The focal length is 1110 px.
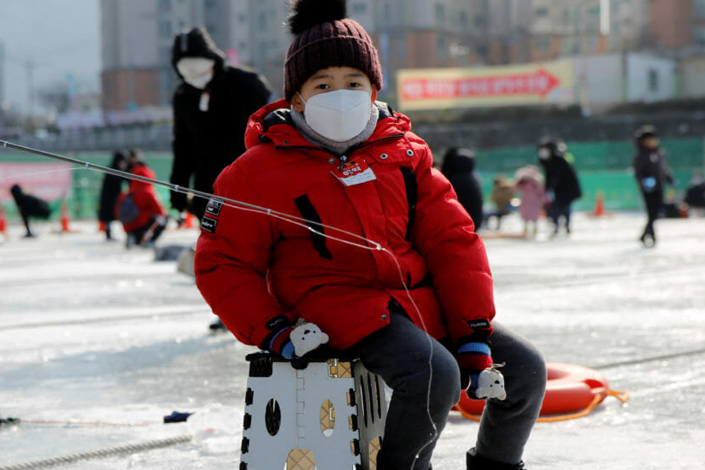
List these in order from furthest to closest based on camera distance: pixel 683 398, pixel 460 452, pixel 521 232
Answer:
pixel 521 232, pixel 683 398, pixel 460 452

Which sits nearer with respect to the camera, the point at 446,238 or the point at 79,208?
the point at 446,238

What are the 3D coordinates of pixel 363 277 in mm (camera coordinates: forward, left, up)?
(2726, -27, -104)

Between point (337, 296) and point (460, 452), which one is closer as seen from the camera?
point (337, 296)

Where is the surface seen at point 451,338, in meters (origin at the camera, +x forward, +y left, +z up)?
(2.76, -0.25, -0.26)

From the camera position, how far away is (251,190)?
2.72 meters

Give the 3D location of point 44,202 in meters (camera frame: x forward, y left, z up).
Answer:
(14.74, 4.11, 0.43)

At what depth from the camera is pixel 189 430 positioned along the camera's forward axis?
4058mm

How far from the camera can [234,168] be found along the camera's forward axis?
2.77 metres

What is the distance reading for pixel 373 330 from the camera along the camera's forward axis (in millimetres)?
2621

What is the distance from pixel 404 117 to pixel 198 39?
12.7 ft

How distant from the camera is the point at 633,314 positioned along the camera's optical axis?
739cm

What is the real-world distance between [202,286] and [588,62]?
52.5 m

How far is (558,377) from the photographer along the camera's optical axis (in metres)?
4.55

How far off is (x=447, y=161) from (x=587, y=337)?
7285 millimetres

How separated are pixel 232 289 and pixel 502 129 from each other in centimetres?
4830

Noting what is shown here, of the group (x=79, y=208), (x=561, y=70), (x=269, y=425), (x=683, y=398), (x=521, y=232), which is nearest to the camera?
(x=269, y=425)

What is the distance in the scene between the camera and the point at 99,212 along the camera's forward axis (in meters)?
18.5

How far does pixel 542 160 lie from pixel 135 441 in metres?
15.4

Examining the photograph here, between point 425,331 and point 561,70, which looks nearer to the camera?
point 425,331

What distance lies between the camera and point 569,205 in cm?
1837

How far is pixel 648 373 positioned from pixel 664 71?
5481 cm

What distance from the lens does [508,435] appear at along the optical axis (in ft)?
9.25
